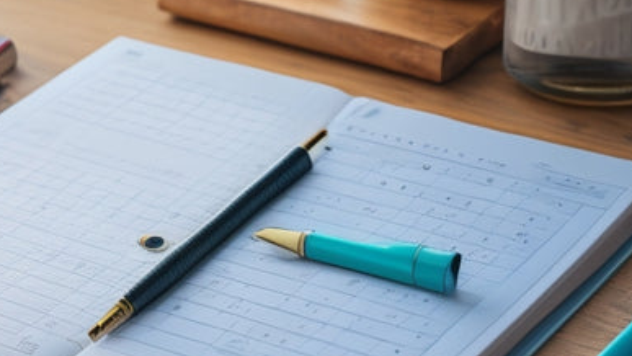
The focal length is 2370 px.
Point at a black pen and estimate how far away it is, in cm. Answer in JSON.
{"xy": [209, 235], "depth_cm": 97.8}
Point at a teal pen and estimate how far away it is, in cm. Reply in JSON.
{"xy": [374, 257], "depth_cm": 96.1}
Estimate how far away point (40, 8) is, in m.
1.192
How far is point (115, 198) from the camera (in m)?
1.016
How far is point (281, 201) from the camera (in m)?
1.011
